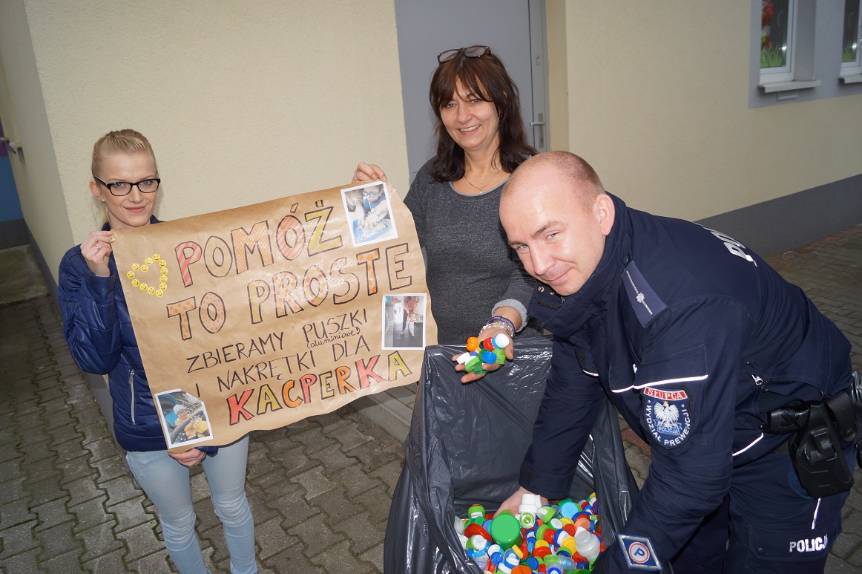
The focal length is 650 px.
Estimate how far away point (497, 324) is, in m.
1.296
